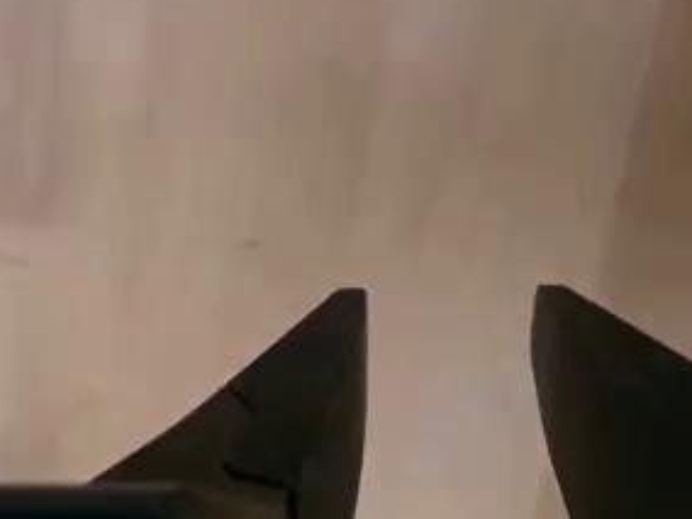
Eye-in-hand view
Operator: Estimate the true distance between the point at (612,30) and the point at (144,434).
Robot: Approx. 12.9 centimeters.
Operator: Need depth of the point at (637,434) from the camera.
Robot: Approx. 7.3 centimeters.
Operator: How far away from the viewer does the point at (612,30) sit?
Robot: Approx. 13.2 centimeters.
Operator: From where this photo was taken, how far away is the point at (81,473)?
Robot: Approx. 18.8 centimeters.
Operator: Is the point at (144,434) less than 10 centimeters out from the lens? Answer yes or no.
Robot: No.
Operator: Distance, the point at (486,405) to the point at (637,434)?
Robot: Approx. 8.7 centimeters.
